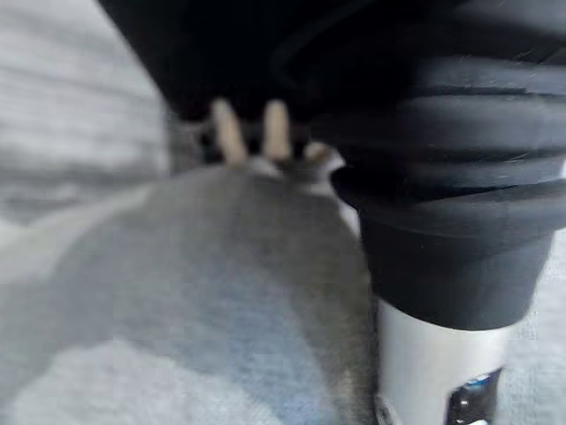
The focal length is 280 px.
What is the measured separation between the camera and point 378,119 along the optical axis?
7.6 centimetres

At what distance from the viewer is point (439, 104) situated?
0.070 meters

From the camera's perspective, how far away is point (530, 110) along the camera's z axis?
69 millimetres

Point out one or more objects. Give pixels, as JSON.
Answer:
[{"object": "cushion", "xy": [203, 301]}]

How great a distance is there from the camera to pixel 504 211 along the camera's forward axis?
0.229 feet

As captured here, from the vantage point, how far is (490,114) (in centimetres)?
6.8

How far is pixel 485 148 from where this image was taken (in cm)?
7.0

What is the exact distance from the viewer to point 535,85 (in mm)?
77
